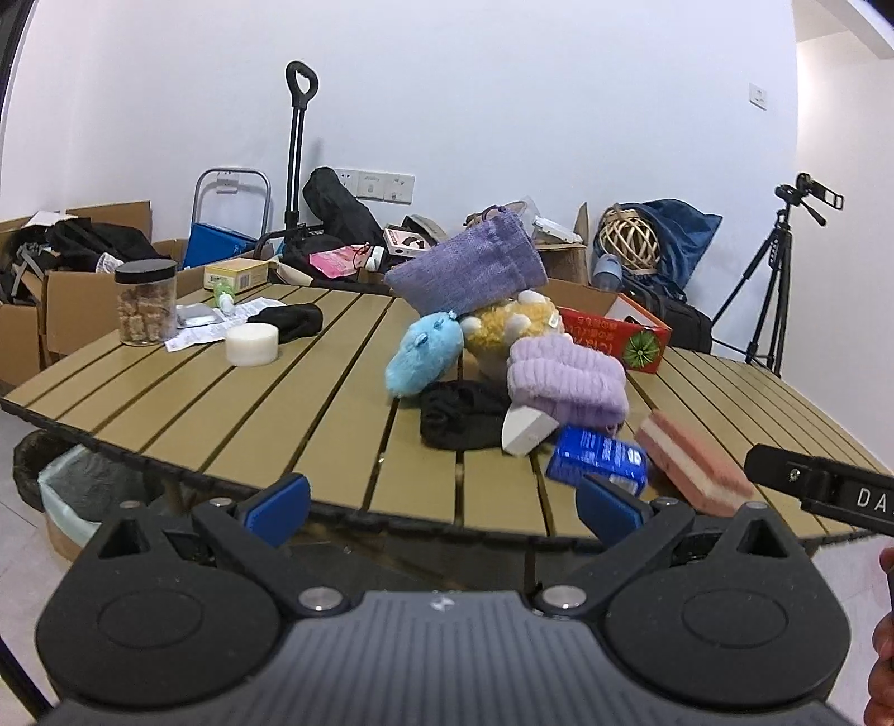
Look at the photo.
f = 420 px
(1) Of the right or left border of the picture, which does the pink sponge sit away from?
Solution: Left.
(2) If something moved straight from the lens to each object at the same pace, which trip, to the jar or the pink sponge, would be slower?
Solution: The jar.
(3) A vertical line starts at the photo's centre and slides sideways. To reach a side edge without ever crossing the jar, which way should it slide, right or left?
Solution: Right.
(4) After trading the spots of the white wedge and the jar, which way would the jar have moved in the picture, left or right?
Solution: Right.
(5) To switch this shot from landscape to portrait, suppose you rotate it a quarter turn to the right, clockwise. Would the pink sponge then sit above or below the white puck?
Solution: Below.
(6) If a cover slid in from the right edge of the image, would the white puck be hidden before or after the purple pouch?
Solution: After.
